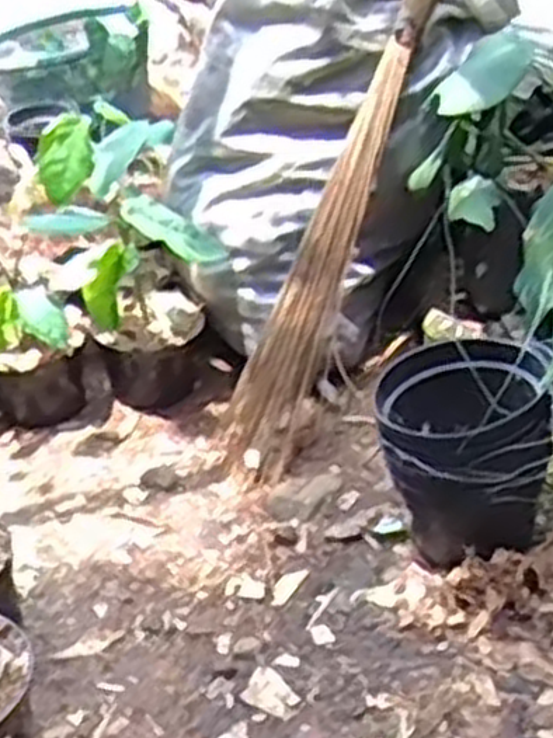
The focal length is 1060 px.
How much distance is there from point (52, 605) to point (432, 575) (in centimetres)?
39.7

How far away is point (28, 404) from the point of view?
1.427 metres

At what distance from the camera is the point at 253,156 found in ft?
4.551

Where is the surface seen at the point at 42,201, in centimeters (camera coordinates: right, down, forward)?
(-34.1, -24.4, 162.1)

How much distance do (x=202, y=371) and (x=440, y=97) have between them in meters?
0.489

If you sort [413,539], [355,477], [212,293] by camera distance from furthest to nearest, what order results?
1. [212,293]
2. [355,477]
3. [413,539]

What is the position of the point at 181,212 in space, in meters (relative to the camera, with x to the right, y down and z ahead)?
(-0.122, -0.203, 1.430)

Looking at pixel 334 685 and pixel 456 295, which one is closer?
pixel 334 685

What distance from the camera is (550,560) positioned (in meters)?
1.070

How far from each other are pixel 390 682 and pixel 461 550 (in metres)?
0.152

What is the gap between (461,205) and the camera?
127.0 centimetres

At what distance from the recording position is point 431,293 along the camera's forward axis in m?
1.554

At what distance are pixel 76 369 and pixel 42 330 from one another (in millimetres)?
129

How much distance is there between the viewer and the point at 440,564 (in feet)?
3.593

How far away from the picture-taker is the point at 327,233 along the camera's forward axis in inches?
51.64

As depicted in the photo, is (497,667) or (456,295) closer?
(497,667)

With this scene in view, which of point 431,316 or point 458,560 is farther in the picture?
point 431,316

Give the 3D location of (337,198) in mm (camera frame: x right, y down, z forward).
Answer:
(77, -210, 1342)

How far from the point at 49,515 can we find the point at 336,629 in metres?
0.390

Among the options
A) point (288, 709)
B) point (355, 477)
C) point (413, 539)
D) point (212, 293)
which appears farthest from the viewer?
point (212, 293)

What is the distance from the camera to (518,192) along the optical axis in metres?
1.351

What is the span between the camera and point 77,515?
1.262 m

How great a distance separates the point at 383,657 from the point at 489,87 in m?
0.662
